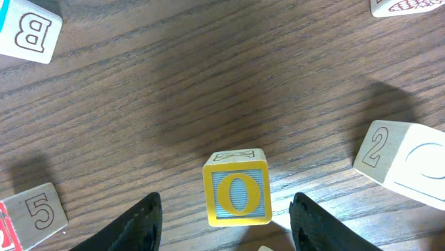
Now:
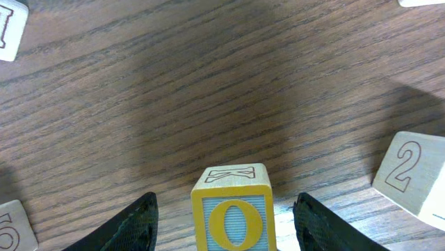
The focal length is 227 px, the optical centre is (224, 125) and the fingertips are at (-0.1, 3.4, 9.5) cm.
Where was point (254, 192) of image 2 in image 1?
[253, 166]
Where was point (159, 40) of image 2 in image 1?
[173, 45]
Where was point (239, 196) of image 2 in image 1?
[241, 170]
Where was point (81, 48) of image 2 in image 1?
[106, 52]
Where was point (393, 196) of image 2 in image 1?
[367, 171]
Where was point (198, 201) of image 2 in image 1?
[208, 174]
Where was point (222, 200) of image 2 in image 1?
[228, 174]
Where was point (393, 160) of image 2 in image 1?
[368, 143]
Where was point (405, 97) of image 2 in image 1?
[378, 92]
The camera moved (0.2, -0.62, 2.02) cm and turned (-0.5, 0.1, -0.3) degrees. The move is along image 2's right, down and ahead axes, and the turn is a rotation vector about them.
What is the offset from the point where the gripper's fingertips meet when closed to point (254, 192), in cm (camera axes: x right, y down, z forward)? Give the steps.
Match in image 1: (253, 166)
Lens distortion: small
Corrected for the turn = (253, 166) rotated by (0.5, -0.1, 0.3) degrees = (252, 164)
Disparity in y = 164 − 192 = -28 px
Pixels from centre = 164 − 125 = 39 px
Depth = (focal length × move down − pixels from centre × move ahead) ÷ disparity = (227 × (-0.62) − 39 × 2.02) ÷ (-28) = (-140.74 − 78.78) ÷ (-28) = -219.52 ÷ (-28) = 7.8 cm
Right of the camera = (x − centre x) × depth ÷ focal length = (254 − 224) × 7.8 ÷ 227 = 1.0 cm
Down from the camera = (y − centre y) × depth ÷ focal length = (192 − 125) × 7.8 ÷ 227 = 2.3 cm
Offset = (right, down, depth) − fingertips = (1.0, 2.3, 7.8) − (-0.1, 3.4, 9.5) = (1.1, -1.1, -1.7) cm
Between the fingers? maybe
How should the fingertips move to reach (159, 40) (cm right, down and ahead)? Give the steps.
Match in image 1: (173, 45)
Lens distortion: small
Corrected for the turn = (173, 45) rotated by (0.5, -0.1, 0.3) degrees = (173, 42)
Disparity in x = 173 − 159 = 14 px
Pixels from centre = 173 − 224 = -51 px
Depth = (focal length × move right − pixels from centre × move ahead) ÷ disparity = (227 × 0.2 − (-51) × 2.02) ÷ 14 = (45.4 − (-103.02)) ÷ 14 = 148.42 ÷ 14 = 10.6 cm
Right of the camera = (x − centre x) × depth ÷ focal length = (159 − 224) × 10.6 ÷ 227 = -3.0 cm
Down from the camera = (y − centre y) × depth ÷ focal length = (40 − 125) × 10.6 ÷ 227 = -4.0 cm
Offset = (right, down, depth) − fingertips = (-3.0, -4.0, 10.6) − (-0.1, 3.4, 9.5) = (-2.9, -7.4, 1.1) cm
Between the fingers? no
